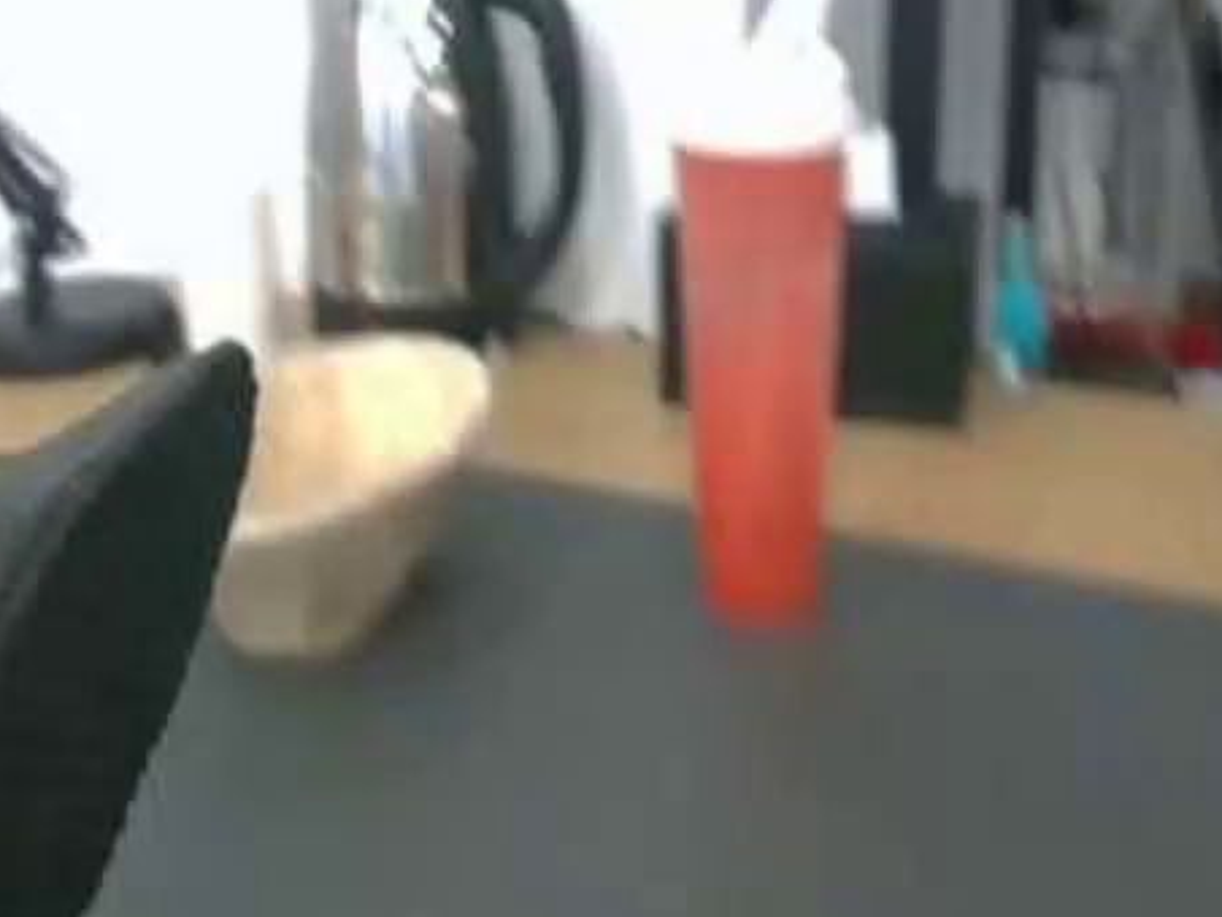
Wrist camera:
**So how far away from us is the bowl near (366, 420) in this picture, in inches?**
27.7

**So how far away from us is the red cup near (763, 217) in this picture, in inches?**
21.8

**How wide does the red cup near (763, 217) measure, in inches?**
2.6

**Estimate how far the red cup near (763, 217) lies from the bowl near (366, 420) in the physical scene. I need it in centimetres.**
26.1

